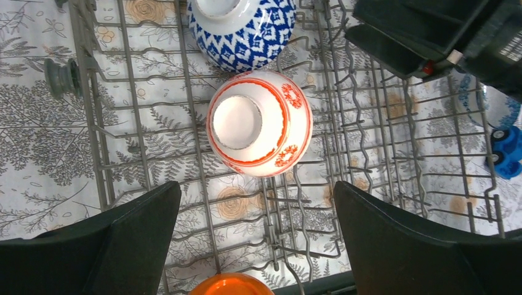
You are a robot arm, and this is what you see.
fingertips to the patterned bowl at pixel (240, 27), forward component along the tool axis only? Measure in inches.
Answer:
6.1
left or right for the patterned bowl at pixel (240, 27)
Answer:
left
